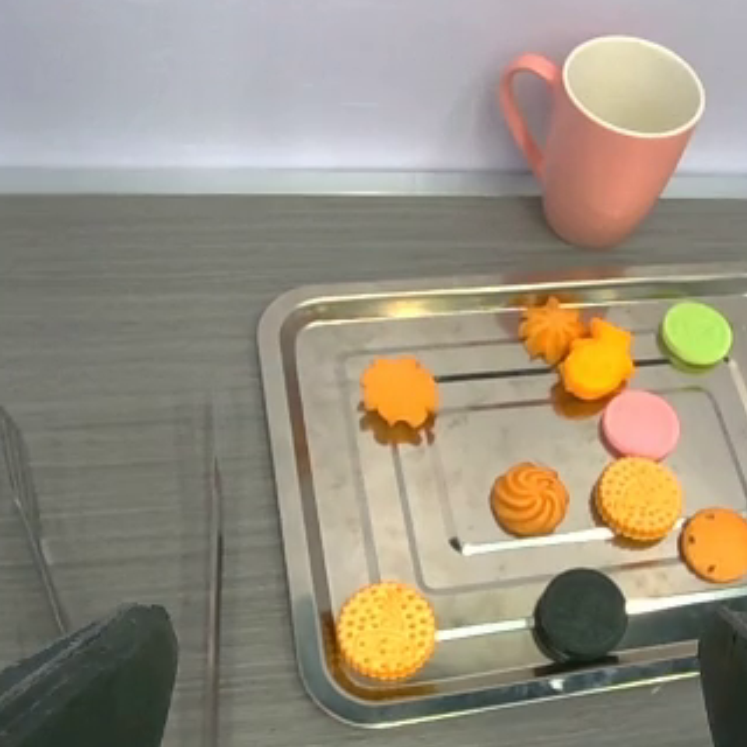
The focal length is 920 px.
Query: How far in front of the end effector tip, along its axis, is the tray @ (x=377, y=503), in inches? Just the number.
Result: 9.2
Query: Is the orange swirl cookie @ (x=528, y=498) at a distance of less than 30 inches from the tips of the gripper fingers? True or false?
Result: true
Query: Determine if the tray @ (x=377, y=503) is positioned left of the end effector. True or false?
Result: true
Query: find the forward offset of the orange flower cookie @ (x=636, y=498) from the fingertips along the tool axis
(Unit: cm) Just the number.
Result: 24.1
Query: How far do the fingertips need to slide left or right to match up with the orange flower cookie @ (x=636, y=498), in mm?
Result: right by 103
